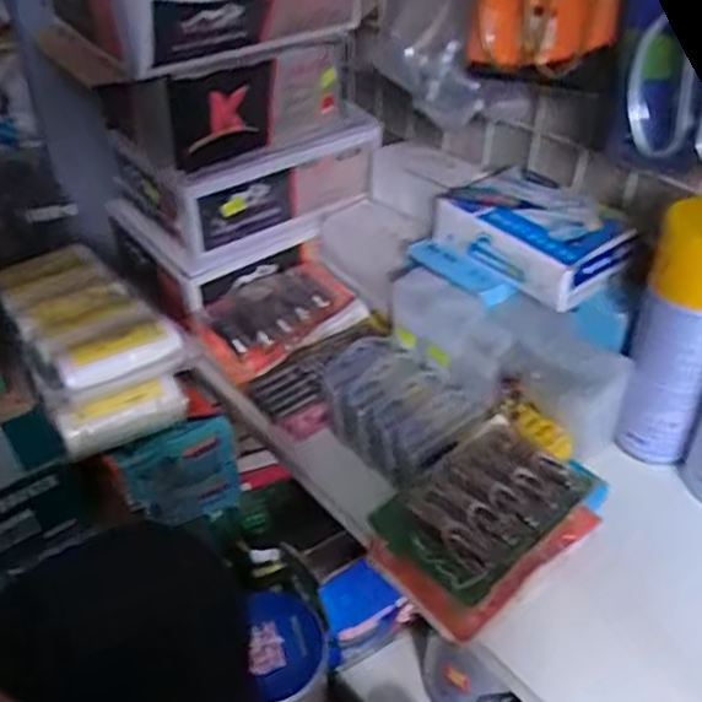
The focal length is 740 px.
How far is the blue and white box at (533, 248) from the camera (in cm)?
60.7
